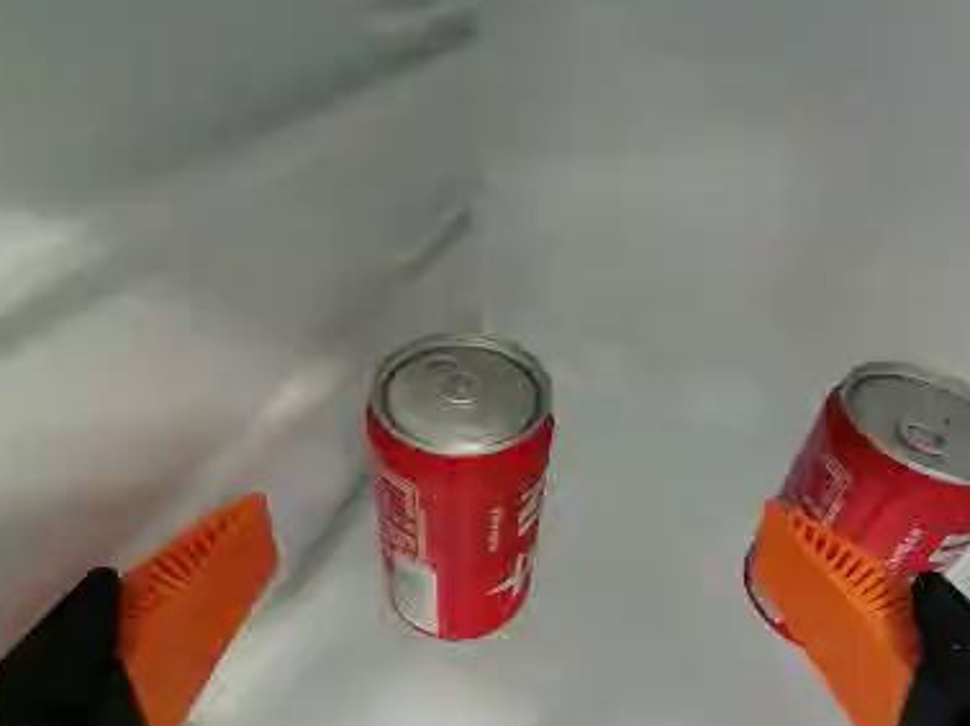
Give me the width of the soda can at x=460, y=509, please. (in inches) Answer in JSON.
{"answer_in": 2.0}
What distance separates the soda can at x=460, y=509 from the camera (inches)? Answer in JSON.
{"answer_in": 7.0}
